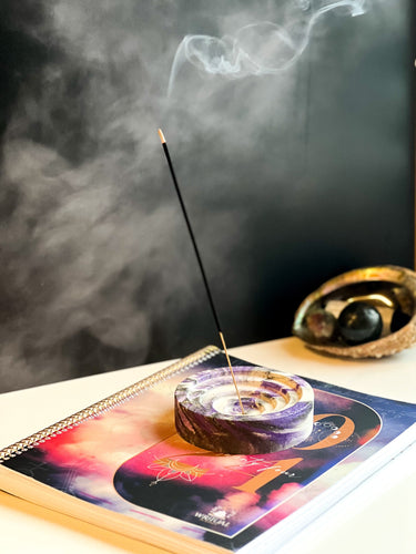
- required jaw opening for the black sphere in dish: 1.5 inches
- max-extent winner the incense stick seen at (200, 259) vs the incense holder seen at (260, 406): the incense stick
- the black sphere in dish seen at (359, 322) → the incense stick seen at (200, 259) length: 8.6 inches
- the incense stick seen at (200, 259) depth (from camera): 33.8 inches
